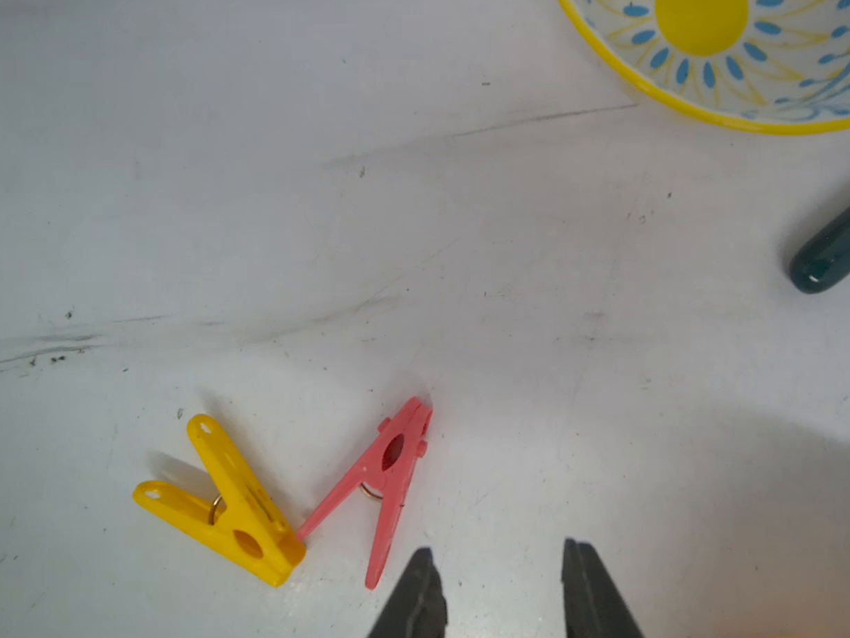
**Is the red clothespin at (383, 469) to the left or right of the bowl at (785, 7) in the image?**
left

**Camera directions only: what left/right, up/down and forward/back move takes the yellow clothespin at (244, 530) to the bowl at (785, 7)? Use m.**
right: 0.18, up: 0.16, forward: 0.01

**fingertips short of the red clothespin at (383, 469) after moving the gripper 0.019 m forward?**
yes

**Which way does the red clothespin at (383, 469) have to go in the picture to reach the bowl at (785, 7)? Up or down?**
up

